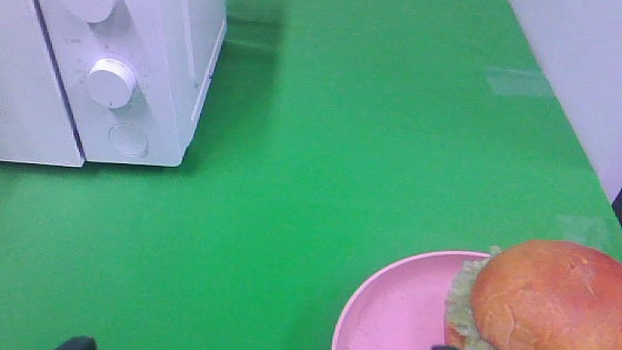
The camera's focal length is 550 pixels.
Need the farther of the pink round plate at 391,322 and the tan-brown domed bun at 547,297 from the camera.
the pink round plate
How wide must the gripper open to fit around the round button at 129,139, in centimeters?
3.4 centimeters
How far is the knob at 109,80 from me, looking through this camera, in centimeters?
44.2 centimeters
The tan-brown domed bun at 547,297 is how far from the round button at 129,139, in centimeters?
35.9 centimeters
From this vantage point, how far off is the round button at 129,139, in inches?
19.8 inches
